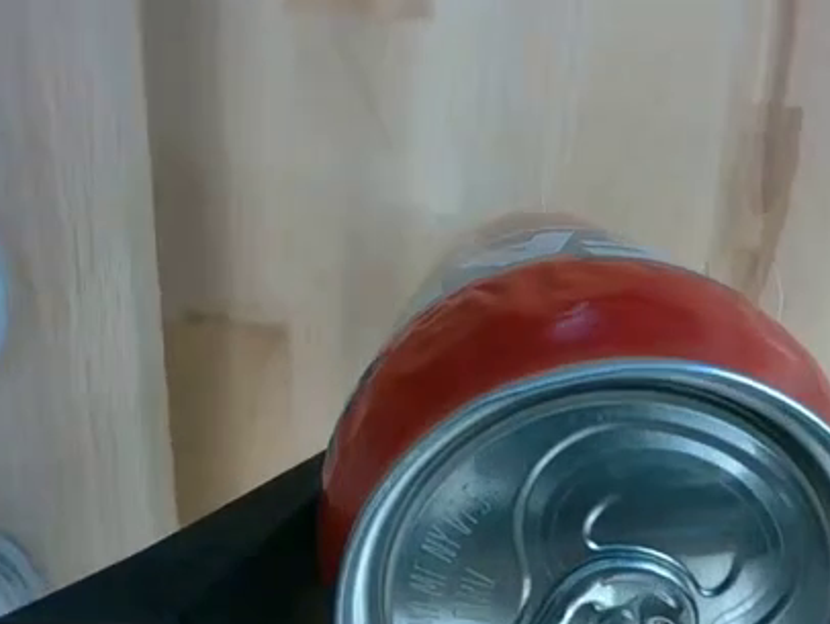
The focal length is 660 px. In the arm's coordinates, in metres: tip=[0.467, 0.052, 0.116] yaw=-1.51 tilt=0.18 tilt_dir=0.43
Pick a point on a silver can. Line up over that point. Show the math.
Silver can: at (620, 575)
Where the gripper would land: (578, 481)
Error right in the picture ≈ 0.004 m
Error up in the picture ≈ 0.003 m
Picture right, in the arm's axes = (cos(yaw), sin(yaw)) = (cos(-1.51), sin(-1.51)) = (0.061, -0.998)
Picture up, in the arm's axes = (-sin(yaw), cos(yaw)) = (0.998, 0.061)
Move = error right × picture right + error up × picture up = 0.004 × (0.061, -0.998) + 0.003 × (0.998, 0.061) = (0.003, -0.004) m
Target = tip + move = (0.467, 0.052) + (0.003, -0.004) = (0.470, 0.048) m
Length of the move = √(0.003² + (-0.004)²) = 0.005 m
Lined up already (within 0.02 m)? 0.005 < 0.02, so yes
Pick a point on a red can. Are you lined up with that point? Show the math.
Red can: at (552, 297)
Where the gripper would land: (578, 481)
Error right in the picture ≈ -0.004 m
Error up in the picture ≈ 0.032 m
Picture right, in the arm's axes = (cos(yaw), sin(yaw)) = (cos(-1.51), sin(-1.51)) = (0.061, -0.998)
Picture up, in the arm's axes = (-sin(yaw), cos(yaw)) = (0.998, 0.061)
Move = error right × picture right + error up × picture up = -0.004 × (0.061, -0.998) + 0.032 × (0.998, 0.061) = (0.032, 0.006) m
Target = tip + move = (0.467, 0.052) + (0.032, 0.006) = (0.499, 0.058) m
Length of the move = √(0.032² + 0.006²) = 0.033 m
Lined up (within 0.02 m)? 0.033 ≥ 0.02, so no
